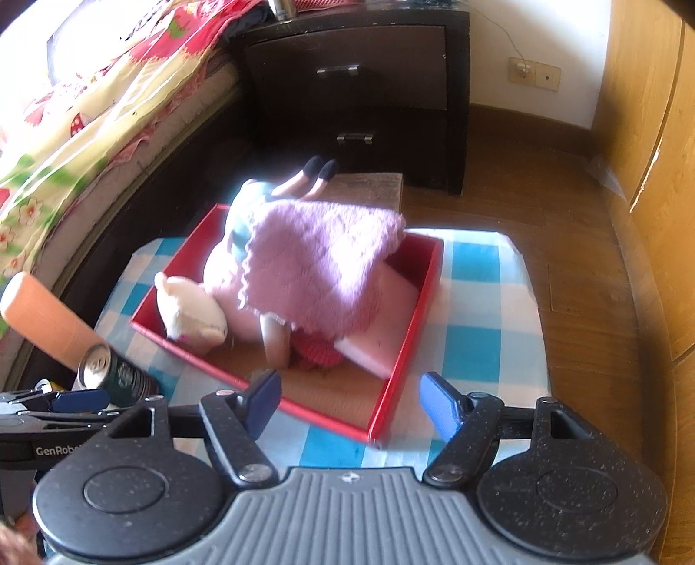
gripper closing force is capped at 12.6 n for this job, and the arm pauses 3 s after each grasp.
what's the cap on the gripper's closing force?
the closing force is capped at 12.6 n.
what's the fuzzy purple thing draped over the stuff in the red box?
it's a fuzzy purple cloth, like a small towel.
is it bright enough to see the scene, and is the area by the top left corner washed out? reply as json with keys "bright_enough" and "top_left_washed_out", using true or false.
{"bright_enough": true, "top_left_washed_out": true}
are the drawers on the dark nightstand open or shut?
they're shut
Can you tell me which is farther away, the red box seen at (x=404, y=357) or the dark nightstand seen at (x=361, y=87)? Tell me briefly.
The dark nightstand is further.
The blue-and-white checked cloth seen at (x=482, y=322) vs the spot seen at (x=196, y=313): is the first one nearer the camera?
no
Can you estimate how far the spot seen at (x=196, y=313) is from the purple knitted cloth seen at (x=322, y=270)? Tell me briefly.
Close to 11.8 centimeters.
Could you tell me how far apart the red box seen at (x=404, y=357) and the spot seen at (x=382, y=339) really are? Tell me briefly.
I get 4.0 centimeters.
